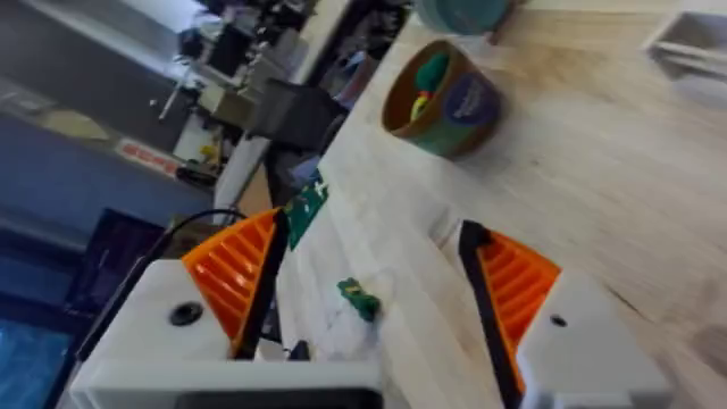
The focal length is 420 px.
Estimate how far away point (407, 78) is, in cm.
59.7
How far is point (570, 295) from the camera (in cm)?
16.5
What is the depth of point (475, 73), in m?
0.503
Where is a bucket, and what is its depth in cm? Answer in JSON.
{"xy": [456, 123], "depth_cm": 50.1}
